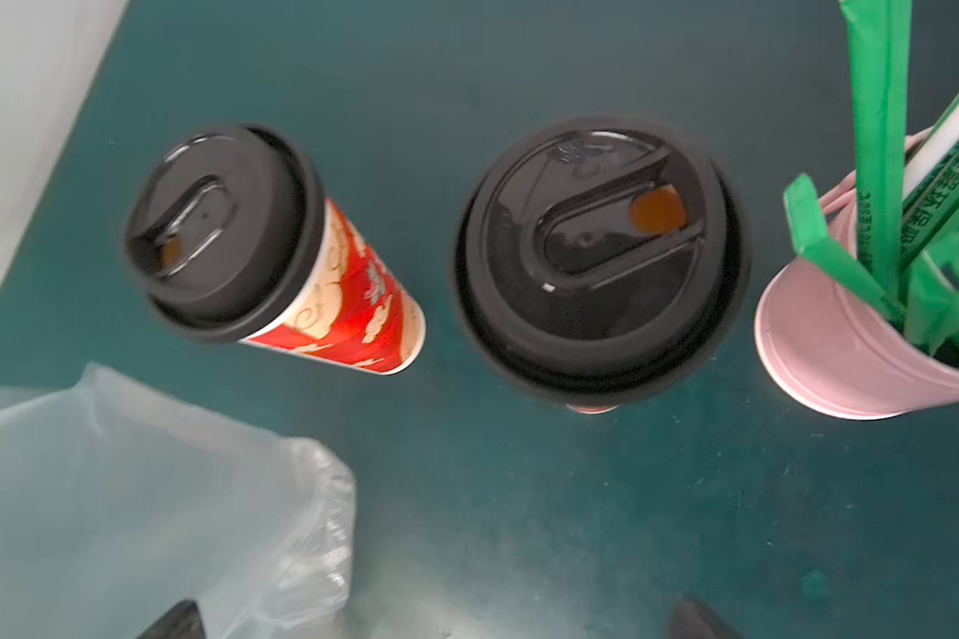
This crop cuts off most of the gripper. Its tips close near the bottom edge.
- left shift needed to align gripper with the black lid located at (598, 303)?
= No
- In the direction the gripper is pointing, how far off is the black lid located at (598, 303)? In cm, please.
= 6.4
- Estimate the vertical offset, in the gripper's frame, from the end-effector axis to the black lid located at (598, 303). In cm, please.
= up 4.3
